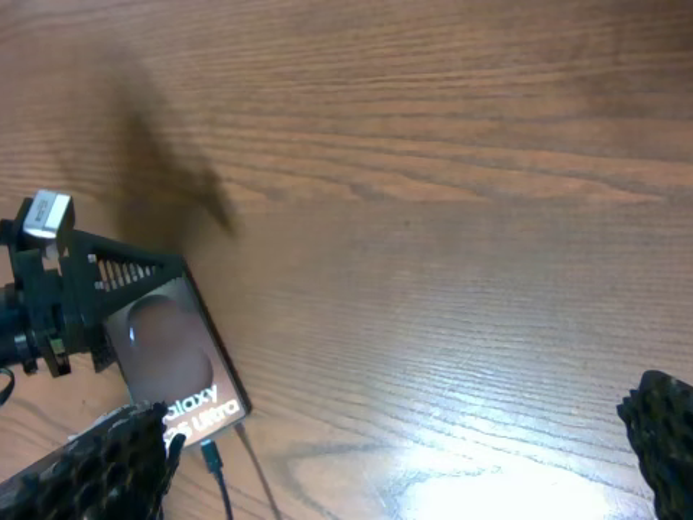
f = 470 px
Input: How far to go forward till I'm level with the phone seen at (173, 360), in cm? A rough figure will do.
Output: ~26cm.
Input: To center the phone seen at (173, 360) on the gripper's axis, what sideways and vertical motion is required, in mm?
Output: 179mm to the left, then 176mm down.
